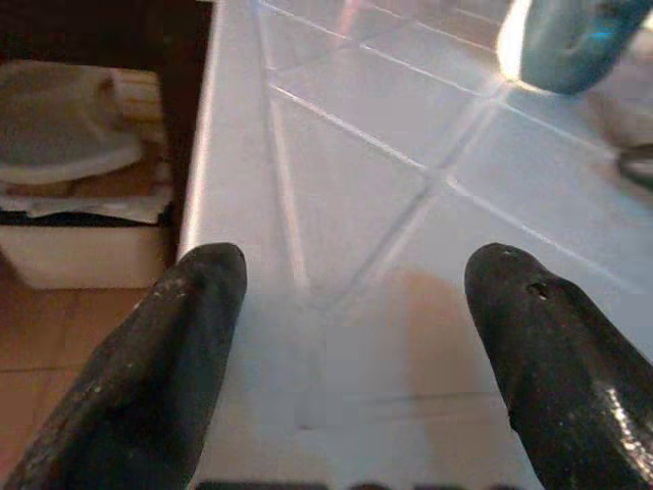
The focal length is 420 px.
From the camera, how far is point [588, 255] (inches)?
6.0 in
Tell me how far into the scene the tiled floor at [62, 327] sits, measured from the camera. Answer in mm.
840 mm
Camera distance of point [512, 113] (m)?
0.235 m
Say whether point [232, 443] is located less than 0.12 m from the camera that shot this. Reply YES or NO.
YES
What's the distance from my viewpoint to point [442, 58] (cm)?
27.7 cm
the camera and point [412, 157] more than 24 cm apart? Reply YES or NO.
NO
